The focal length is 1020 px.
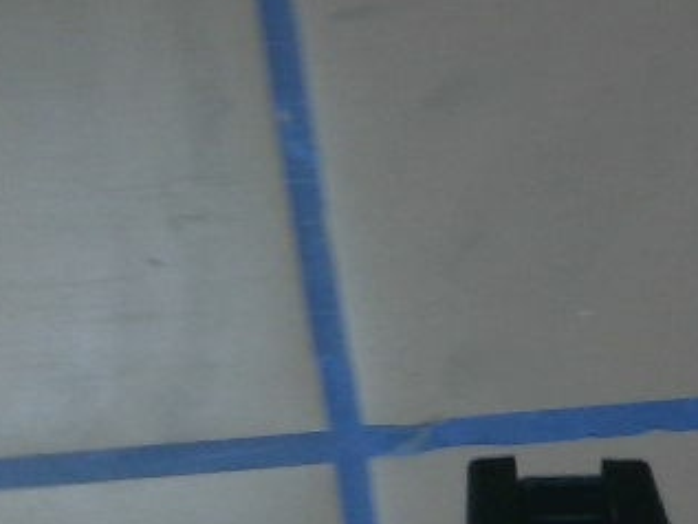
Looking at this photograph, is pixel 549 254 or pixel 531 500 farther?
pixel 549 254

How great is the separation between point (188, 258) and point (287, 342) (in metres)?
0.04

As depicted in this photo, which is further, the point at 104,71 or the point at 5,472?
the point at 5,472

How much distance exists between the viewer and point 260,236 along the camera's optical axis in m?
0.28

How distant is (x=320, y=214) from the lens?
0.921 feet

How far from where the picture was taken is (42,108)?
28.1 cm

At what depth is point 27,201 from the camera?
290mm

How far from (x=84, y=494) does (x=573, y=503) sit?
0.20 m

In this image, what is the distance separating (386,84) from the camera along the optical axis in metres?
0.27

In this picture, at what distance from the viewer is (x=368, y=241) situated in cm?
28.1

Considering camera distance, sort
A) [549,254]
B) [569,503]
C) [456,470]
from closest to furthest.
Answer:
[569,503], [549,254], [456,470]

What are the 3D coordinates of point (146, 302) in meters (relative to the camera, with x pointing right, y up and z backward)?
(-0.055, -0.011, -0.295)

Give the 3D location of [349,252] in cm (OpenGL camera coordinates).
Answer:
(0.0, 0.3, -28.3)

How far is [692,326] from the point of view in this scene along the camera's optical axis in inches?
10.90

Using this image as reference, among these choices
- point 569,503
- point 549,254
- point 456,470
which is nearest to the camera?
point 569,503

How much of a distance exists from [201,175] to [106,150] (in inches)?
1.01

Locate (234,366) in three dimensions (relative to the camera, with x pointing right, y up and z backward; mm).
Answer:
(-31, -29, -297)

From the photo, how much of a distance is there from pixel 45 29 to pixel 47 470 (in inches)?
4.97

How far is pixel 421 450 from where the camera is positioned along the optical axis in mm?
298

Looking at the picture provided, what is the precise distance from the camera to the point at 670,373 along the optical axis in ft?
0.93

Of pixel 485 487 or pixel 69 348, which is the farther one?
pixel 69 348

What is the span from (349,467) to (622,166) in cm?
11.6

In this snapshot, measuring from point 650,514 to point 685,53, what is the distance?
15.2 centimetres
